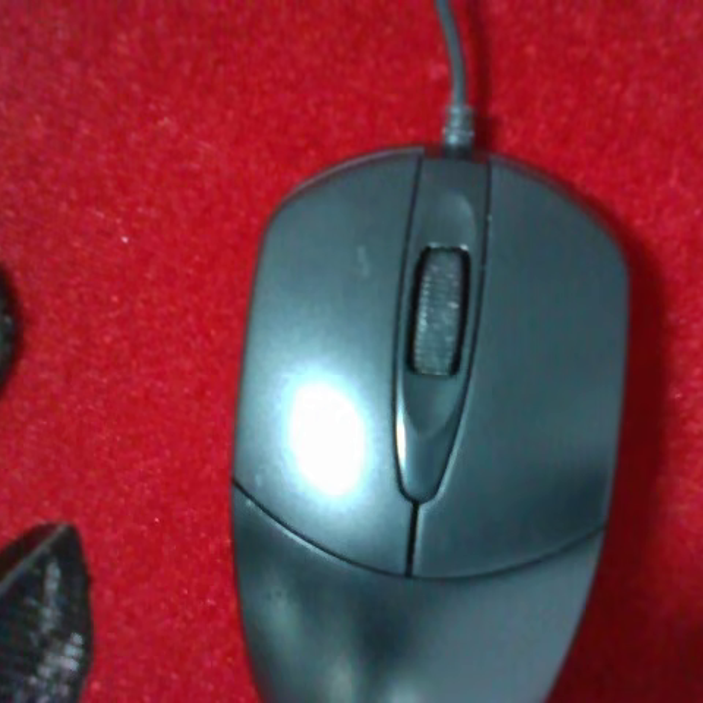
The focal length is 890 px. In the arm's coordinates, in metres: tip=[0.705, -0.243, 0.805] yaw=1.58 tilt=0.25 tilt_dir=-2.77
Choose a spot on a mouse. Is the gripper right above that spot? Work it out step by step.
Mouse: pixel (435, 344)
Going straight down, the gripper lands at: (421, 556)
Offset right in the image: about 0.001 m
Offset up in the image: about 0.029 m
Image right, in the arm's axes = (cos(yaw), sin(yaw)) = (cos(1.58), sin(1.58)) = (-0.009, 1.000)
Image up, in the arm's axes = (-sin(yaw), cos(yaw)) = (-1.000, -0.009)
Move = offset right * image right + offset up * image up = 0.001 * (-0.009, 1.000) + 0.029 * (-1.000, -0.009) = (-0.029, 0.001) m
Goal = tip + move = (0.705, -0.243) + (-0.029, 0.001) = (0.676, -0.242) m
Distance to move = sqrt((-0.029)^2 + 0.001^2) = 0.029 m
Lined up (within 0.02 m)? 0.029 >= 0.02, so no
